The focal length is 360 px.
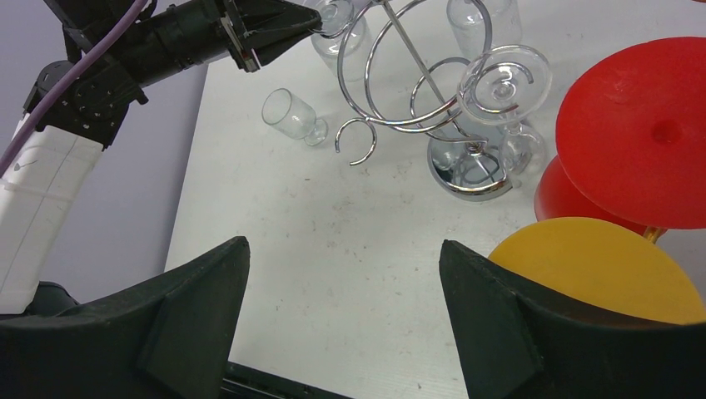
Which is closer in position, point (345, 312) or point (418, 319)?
point (418, 319)

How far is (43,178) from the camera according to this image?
0.324 meters

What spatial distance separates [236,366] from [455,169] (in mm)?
517

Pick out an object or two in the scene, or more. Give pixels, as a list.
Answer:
- rack (415, 83)

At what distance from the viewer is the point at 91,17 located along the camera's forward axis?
12.44 inches

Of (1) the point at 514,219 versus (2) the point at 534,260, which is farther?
(1) the point at 514,219

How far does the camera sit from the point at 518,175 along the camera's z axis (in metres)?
0.481

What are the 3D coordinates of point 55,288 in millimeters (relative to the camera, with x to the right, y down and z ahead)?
(-329, 99, 398)

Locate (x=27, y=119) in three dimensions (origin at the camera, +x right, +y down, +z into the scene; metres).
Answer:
(-0.280, -0.069, 0.310)

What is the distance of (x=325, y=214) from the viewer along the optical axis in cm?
63.9

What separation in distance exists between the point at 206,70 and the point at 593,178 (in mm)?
1035

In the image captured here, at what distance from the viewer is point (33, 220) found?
1.076 ft

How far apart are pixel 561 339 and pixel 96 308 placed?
9.2 cm

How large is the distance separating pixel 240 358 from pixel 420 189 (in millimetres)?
445

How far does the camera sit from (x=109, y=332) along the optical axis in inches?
2.44

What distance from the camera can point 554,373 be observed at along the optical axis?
6.6cm

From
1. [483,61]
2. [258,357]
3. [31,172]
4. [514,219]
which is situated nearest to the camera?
[483,61]

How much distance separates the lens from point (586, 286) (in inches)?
5.17
